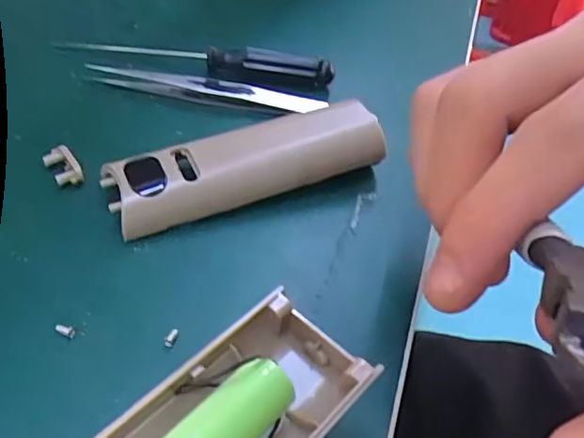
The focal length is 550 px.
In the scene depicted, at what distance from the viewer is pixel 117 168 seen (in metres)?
0.198

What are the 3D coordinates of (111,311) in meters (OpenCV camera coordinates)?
(-0.056, 0.029, 0.171)

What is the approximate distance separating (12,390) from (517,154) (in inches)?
5.62

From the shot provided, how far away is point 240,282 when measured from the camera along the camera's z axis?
18.7 cm

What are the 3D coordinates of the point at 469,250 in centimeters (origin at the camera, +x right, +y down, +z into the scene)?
(3.8, 0.7, 11.6)

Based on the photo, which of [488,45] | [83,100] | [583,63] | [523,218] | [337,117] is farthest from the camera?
[488,45]

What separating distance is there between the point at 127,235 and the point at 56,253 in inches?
0.96

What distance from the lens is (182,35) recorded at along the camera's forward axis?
28.1cm

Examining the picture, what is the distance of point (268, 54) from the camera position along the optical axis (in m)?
0.259

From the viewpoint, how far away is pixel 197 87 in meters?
0.246

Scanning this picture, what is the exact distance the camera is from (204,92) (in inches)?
9.68

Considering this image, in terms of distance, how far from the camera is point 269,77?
26.2 centimetres

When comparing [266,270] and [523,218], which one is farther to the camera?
[266,270]

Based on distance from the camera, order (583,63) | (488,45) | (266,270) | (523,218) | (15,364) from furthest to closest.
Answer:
(488,45)
(266,270)
(15,364)
(583,63)
(523,218)

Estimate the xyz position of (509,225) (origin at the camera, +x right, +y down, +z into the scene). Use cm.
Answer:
(4.5, 0.1, 11.4)

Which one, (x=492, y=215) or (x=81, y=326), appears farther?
(x=81, y=326)

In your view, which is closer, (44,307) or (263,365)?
(263,365)

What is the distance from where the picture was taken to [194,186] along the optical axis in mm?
194

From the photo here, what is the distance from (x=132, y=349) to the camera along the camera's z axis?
165 millimetres

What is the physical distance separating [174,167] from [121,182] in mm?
19

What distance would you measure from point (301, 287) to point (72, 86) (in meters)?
0.147
